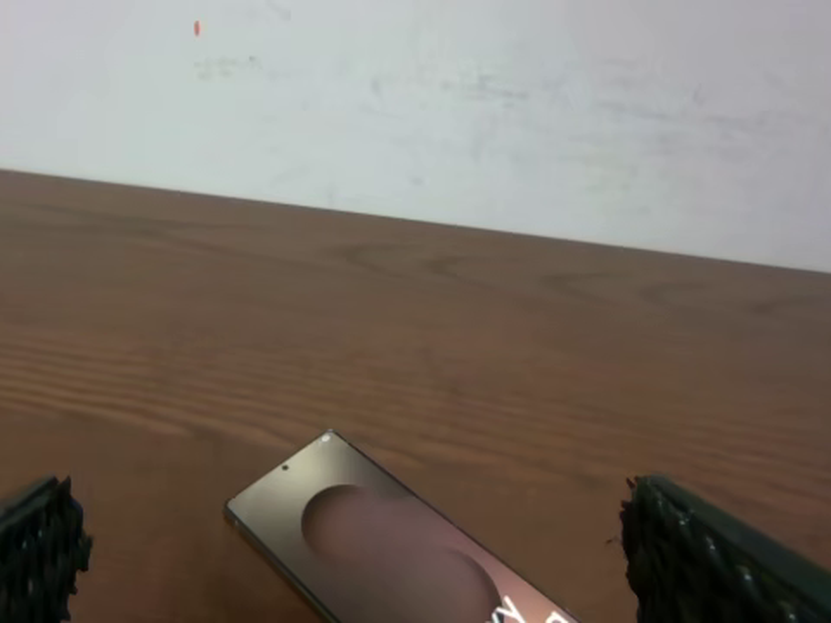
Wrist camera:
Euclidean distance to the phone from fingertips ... 181 mm
